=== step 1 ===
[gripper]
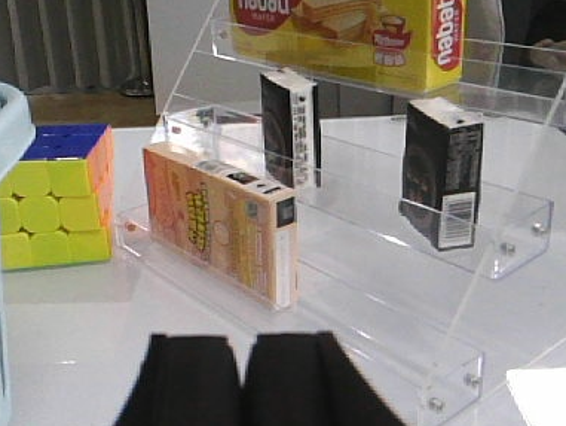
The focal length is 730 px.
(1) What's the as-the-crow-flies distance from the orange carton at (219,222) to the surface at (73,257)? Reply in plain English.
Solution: Estimated: 13.4 cm.
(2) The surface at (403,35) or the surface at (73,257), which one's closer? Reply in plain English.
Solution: It looks like the surface at (403,35) is nearer.
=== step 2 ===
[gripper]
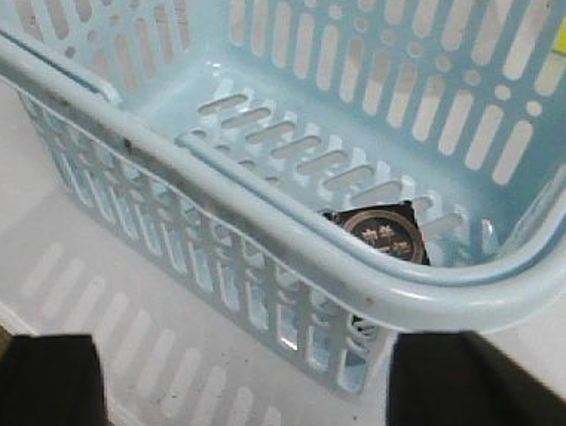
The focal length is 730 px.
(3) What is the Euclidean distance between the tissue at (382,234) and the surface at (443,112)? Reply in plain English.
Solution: It comes to 8.7 cm.
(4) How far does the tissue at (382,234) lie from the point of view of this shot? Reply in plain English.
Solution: That's 43.3 cm.
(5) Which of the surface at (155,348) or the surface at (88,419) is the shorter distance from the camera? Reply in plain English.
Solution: The surface at (88,419) is closer to the camera.
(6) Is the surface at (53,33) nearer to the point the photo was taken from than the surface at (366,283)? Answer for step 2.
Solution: No
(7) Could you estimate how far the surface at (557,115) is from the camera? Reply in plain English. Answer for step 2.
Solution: Roughly 40.4 cm.
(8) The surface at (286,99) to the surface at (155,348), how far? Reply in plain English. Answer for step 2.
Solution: Approximately 20.7 cm.
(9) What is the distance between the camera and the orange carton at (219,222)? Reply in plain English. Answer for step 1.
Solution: I'd estimate 51.6 cm.
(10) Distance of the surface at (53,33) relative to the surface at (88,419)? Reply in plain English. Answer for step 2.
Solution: It's about 35.4 cm.
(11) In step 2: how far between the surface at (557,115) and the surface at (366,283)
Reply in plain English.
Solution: Roughly 21.4 cm in a straight line.
